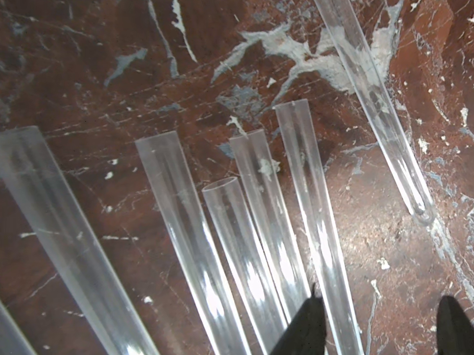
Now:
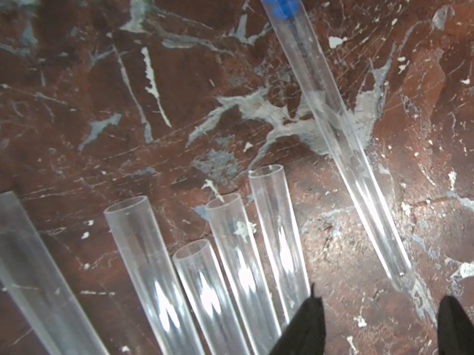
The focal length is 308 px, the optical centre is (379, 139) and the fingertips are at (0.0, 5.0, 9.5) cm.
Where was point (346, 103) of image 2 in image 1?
[366, 39]
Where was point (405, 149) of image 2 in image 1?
[420, 85]
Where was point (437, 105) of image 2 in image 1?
[447, 42]
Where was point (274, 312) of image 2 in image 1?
[299, 255]
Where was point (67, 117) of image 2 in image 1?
[93, 51]
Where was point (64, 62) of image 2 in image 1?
out of view
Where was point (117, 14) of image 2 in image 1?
out of view
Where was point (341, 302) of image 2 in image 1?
[365, 243]
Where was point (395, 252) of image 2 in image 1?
[415, 190]
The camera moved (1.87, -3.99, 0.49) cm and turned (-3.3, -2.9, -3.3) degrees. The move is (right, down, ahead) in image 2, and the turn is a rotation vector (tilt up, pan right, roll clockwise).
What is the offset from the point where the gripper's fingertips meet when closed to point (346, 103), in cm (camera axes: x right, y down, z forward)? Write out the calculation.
Match in image 1: (366, 39)
Lens distortion: small
With the camera's turn undone = (366, 39) rotated by (3.3, 2.9, 3.3) degrees = (388, 19)
Parallax in y = 19 - 103 = -84 px
Pixels from centre = 19 - 139 = -120 px
Depth = (focal length * move down - pixels from centre * move ahead) / parallax = (308 * (-3.99) - (-120) * 0.49) / (-84) = (-1228.92 - (-58.8)) / (-84) = -1170.12 / (-84) = 13.9 cm
Right of the camera = (x - centre x) * depth / focal length = (346 - 379) * 13.9 / 308 = -1.5 cm
Down from the camera = (y - centre y) * depth / focal length = (103 - 139) * 13.9 / 308 = -1.6 cm
Offset = (right, down, depth) - fingertips = (-1.5, -1.6, 13.9) - (0.0, 5.0, 9.5) = (-1.5, -6.6, 4.4) cm
Between the fingers? no
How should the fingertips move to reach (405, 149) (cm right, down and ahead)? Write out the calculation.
Match in image 1: (420, 85)
Lens distortion: small
With the camera's turn undone = (420, 85) rotated by (3.3, 2.9, 3.3) degrees = (440, 69)
Parallax in y = 69 - 149 = -80 px
Pixels from centre = 69 - 139 = -70 px
Depth = (focal length * move down - pixels from centre * move ahead) / parallax = (308 * (-3.99) - (-70) * 0.49) / (-80) = (-1228.92 - (-34.3)) / (-80) = -1194.62 / (-80) = 14.9 cm
Right of the camera = (x - centre x) * depth / focal length = (405 - 379) * 14.9 / 308 = 1.3 cm
Down from the camera = (y - centre y) * depth / focal length = (149 - 139) * 14.9 / 308 = 0.5 cm
Offset = (right, down, depth) - fingertips = (1.3, 0.5, 14.9) - (0.0, 5.0, 9.5) = (1.3, -4.5, 5.4) cm
Between the fingers? no
